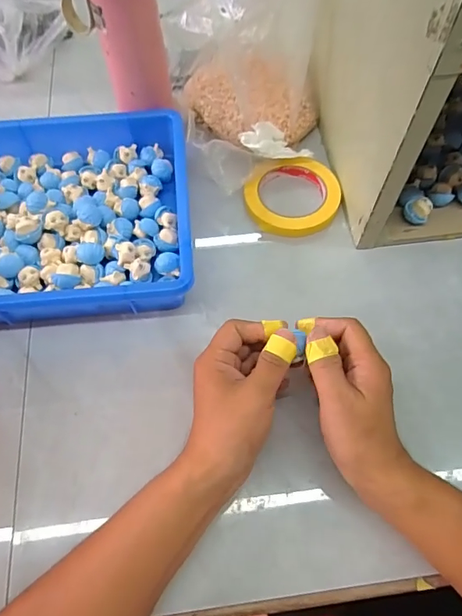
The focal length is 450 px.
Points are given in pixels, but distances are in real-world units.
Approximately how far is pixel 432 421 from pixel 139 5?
48.4 centimetres

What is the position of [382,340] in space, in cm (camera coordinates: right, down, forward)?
(15.5, 3.3, 45.9)

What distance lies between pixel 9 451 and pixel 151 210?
0.28 m

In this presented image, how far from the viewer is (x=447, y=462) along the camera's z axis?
1.324ft

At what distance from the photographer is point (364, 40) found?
0.42 m

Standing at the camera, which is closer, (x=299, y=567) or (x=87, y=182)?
(x=299, y=567)

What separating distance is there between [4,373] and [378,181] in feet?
1.32

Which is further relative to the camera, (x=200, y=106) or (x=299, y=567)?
(x=200, y=106)

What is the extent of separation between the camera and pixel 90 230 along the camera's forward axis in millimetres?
487

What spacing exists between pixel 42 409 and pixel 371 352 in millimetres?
302

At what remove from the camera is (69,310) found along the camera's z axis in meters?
0.43

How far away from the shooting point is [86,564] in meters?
0.31

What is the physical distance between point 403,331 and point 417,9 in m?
0.28

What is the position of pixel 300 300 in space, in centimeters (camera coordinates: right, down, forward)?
(7.4, -0.8, 47.3)

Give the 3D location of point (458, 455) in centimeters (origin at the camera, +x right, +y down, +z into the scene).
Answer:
(20.4, 13.3, 40.3)

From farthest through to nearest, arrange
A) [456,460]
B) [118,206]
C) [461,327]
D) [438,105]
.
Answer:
[118,206] > [461,327] > [456,460] > [438,105]

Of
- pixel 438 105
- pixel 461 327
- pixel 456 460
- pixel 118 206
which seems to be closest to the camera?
pixel 438 105

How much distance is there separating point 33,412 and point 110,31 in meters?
0.38

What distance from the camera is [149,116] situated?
0.51m

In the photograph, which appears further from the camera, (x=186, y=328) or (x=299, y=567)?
(x=186, y=328)

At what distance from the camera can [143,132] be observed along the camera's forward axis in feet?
1.75

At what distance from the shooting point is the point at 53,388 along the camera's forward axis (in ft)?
1.41

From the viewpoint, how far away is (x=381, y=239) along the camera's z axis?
1.612 feet
